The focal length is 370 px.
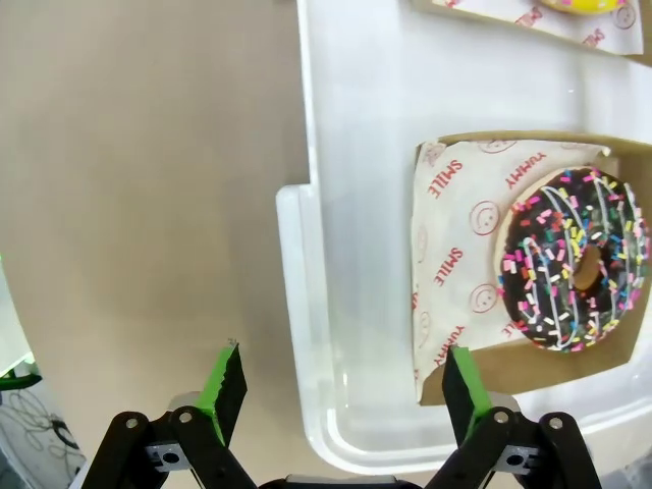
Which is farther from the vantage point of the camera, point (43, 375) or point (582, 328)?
point (43, 375)

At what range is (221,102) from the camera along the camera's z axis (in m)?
0.176

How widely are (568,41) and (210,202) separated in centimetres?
21.4

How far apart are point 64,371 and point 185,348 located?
0.435ft

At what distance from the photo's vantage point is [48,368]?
0.243m

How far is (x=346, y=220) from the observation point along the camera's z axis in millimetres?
182

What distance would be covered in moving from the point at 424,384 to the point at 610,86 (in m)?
0.203

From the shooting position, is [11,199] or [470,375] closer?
[470,375]

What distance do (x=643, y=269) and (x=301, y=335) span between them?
0.616 ft

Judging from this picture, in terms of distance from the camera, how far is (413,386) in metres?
0.208

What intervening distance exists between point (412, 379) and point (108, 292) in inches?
7.90

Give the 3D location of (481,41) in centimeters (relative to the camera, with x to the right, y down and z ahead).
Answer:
(7.6, -10.4, 15.1)

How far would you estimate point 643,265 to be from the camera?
0.144 meters

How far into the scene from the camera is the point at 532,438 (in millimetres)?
82

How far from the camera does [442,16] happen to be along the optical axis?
0.487 feet

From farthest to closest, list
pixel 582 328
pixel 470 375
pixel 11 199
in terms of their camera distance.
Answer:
pixel 11 199 → pixel 582 328 → pixel 470 375

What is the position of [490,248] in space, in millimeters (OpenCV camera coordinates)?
(85, -3, 181)

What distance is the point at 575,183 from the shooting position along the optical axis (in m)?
0.141

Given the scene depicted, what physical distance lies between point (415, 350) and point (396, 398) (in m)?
0.043

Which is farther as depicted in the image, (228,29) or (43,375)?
(43,375)

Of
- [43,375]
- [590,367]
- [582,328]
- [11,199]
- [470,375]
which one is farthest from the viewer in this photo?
[43,375]

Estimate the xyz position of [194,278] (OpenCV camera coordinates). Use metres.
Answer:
(-0.078, 0.015, 0.207)

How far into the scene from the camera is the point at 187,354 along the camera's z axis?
0.225 meters
